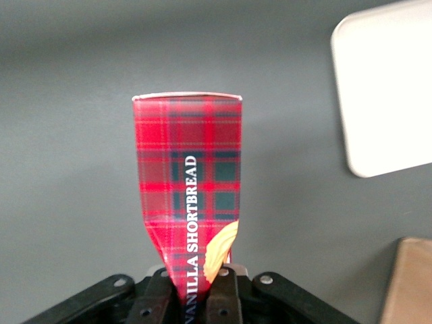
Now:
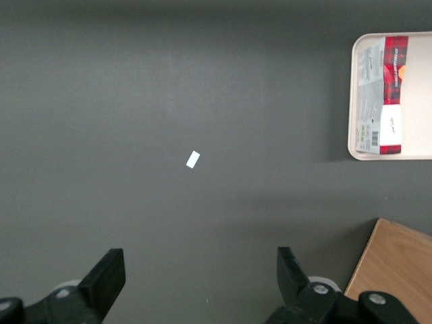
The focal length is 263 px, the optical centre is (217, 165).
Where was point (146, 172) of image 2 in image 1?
[105, 250]
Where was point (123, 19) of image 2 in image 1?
[18, 63]
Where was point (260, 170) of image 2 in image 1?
[247, 216]
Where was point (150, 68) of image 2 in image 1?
[74, 121]
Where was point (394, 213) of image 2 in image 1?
[420, 229]
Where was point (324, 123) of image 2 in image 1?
[314, 142]
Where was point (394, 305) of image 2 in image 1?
on the gripper
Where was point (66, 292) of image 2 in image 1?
on the gripper
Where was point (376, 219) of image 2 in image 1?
[400, 240]
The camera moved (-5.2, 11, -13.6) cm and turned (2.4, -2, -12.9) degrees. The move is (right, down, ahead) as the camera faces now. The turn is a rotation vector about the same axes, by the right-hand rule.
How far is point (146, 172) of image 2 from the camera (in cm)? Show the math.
In image 1: (105, 250)
Lens distortion: small
Without the rotation = (105, 250) rotated by (-2.4, 2, 12.9) degrees = (97, 235)
Shift in y = 235 - 172 = 63 px
Pixels from centre = 235 - 165 = 70 px
Depth = (focal length * move down - pixels from centre * move ahead) / shift = (263 * 11 - 70 * (-13.6)) / 63 = (2893 - (-952)) / 63 = 3845 / 63 = 61.0 cm
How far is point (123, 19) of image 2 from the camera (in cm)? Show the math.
In image 1: (18, 63)
Lens distortion: small
Without the rotation = (18, 63) rotated by (-2.4, 2, 12.9) degrees = (61, 39)
Shift in x = 61 - 123 = -62 px
Pixels from centre = 61 - 217 = -156 px
Depth = (focal length * move right - pixels from centre * move ahead) / shift = (263 * (-5.2) - (-156) * (-13.6)) / (-62) = (-1367.6 - 2121.6) / (-62) = -3489.2 / (-62) = 56.3 cm
